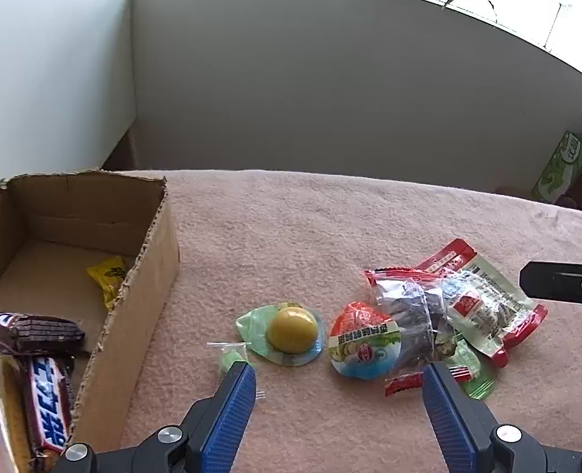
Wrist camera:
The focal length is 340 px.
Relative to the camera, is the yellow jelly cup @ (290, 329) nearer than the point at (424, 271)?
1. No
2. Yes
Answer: 2.
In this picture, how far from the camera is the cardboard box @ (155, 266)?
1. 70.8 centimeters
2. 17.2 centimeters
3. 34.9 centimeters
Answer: 2.
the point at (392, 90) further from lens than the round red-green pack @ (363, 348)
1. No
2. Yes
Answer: 2.
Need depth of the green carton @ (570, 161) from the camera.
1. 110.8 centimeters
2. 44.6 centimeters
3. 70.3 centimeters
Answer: 3.
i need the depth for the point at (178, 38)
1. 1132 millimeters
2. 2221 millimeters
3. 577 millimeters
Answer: 3.
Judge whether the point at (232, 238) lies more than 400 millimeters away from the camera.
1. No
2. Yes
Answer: 1.
